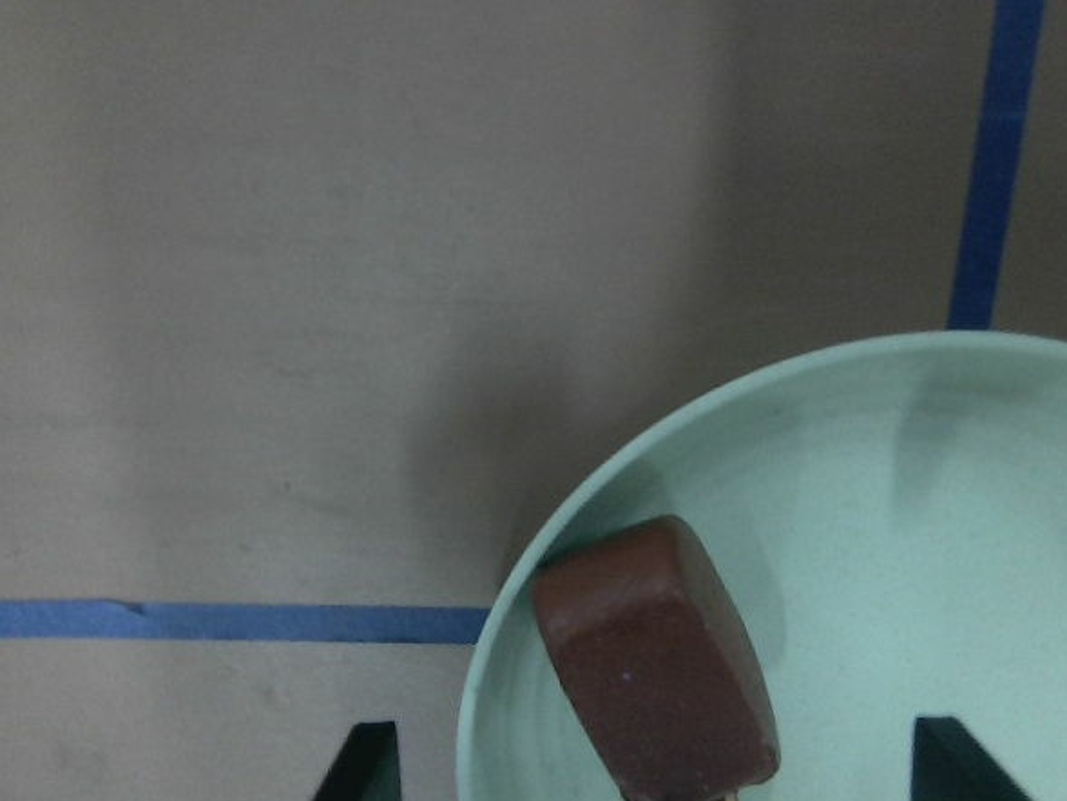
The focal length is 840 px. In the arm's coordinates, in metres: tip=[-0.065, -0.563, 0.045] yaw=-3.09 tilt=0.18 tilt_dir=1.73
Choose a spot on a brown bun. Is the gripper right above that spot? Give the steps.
Brown bun: at (658, 669)
Going straight down, the gripper lands at: (648, 731)
Offset right in the picture ≈ 0.002 m
Offset up in the picture ≈ 0.015 m
Picture right, in the arm's axes = (cos(yaw), sin(yaw)) = (cos(-3.09), sin(-3.09)) = (-0.999, -0.052)
Picture up, in the arm's axes = (-sin(yaw), cos(yaw)) = (0.052, -0.999)
Move = offset right × picture right + offset up × picture up = 0.002 × (-0.999, -0.052) + 0.015 × (0.052, -0.999) = (-0.001, -0.015) m
Target = tip + move = (-0.065, -0.563) + (-0.001, -0.015) = (-0.066, -0.578) m
Distance to move = √((-0.001)² + (-0.015)²) = 0.015 m
Lined up (within 0.02 m)? 0.015 < 0.02, so yes
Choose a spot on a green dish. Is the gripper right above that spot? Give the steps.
Green dish: at (942, 546)
Going straight down, the gripper lands at: (648, 731)
Offset right in the picture ≈ 0.073 m
Offset up in the picture ≈ 0.020 m
Picture right, in the arm's axes = (cos(yaw), sin(yaw)) = (cos(-3.09), sin(-3.09)) = (-0.999, -0.052)
Picture up, in the arm's axes = (-sin(yaw), cos(yaw)) = (0.052, -0.999)
Move = offset right × picture right + offset up × picture up = 0.073 × (-0.999, -0.052) + 0.020 × (0.052, -0.999) = (-0.072, -0.024) m
Target = tip + move = (-0.065, -0.563) + (-0.072, -0.024) = (-0.137, -0.587) m
Distance to move = √((-0.072)² + (-0.024)²) = 0.076 m
Lined up (within 0.02 m)? 0.076 ≥ 0.02, so no
